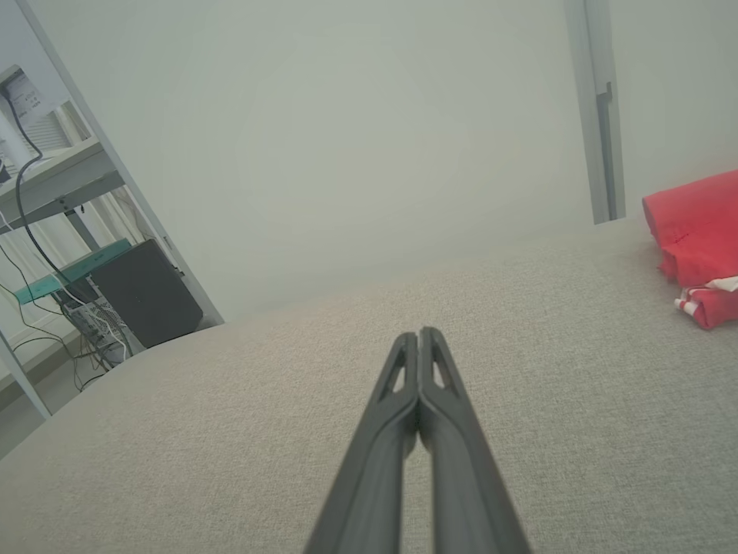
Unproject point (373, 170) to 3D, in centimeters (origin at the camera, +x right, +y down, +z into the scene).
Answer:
(1.2, -21.8, 80.2)

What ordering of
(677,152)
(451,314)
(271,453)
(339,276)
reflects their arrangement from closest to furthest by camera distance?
1. (271,453)
2. (451,314)
3. (677,152)
4. (339,276)

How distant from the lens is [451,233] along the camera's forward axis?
0.813 metres

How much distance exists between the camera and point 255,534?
0.823 ft

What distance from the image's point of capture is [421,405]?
8.1 cm

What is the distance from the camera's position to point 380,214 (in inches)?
32.86

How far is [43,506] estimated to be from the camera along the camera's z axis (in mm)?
390

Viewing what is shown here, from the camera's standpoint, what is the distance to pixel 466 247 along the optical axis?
32.00 inches

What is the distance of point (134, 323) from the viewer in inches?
59.74

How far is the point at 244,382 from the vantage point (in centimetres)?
43.5

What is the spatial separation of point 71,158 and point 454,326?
1033mm

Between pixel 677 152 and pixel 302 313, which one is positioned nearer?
pixel 302 313

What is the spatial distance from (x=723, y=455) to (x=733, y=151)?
0.746 m

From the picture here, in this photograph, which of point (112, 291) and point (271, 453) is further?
point (112, 291)

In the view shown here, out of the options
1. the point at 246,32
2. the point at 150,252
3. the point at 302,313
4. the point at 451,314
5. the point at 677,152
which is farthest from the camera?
the point at 150,252

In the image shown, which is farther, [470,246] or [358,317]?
[470,246]

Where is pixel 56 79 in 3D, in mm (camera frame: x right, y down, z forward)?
(-759, -479, 1018)

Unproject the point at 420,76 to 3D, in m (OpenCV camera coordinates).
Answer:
(0.096, -0.367, 0.716)

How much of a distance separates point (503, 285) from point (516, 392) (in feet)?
0.537

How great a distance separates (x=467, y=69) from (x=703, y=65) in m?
0.405

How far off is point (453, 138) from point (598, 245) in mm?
420

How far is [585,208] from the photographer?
2.392 ft

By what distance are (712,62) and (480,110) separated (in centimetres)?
39.9
